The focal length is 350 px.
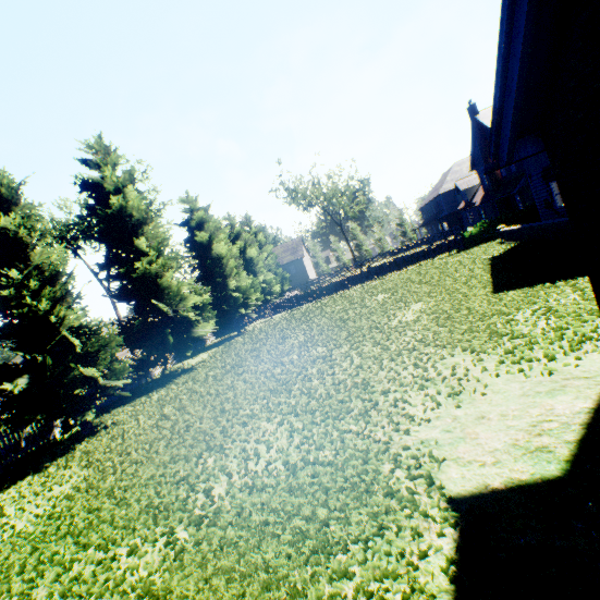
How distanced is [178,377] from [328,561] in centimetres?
1555

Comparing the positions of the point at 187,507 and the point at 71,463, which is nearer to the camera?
the point at 187,507

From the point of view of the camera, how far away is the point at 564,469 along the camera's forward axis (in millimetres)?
3529

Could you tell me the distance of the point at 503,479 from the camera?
3.67 m

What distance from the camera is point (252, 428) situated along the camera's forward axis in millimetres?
7395

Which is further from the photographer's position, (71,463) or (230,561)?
(71,463)

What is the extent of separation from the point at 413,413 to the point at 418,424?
1.47ft

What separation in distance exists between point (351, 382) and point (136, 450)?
5.72 metres

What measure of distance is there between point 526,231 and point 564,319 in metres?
15.3

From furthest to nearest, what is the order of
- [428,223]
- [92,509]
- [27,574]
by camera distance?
1. [428,223]
2. [92,509]
3. [27,574]

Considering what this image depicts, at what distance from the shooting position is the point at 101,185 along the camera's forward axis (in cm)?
1842

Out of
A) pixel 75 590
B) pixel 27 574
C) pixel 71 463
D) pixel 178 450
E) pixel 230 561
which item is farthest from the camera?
pixel 71 463

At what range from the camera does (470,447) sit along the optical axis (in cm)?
436

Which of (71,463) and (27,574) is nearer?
(27,574)

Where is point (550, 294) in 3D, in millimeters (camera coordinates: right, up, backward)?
(6251, 131, -8950)

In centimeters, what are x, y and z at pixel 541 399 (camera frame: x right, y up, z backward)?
(326, -134, -482)

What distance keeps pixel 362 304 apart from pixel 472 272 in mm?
5556

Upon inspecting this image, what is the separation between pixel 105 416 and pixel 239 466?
11836mm

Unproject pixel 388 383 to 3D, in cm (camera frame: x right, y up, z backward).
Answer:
(179, -172, -719)

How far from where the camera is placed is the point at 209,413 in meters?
9.51

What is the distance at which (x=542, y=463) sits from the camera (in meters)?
3.71

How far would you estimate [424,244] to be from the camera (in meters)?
55.8

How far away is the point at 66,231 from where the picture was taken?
34.1 metres
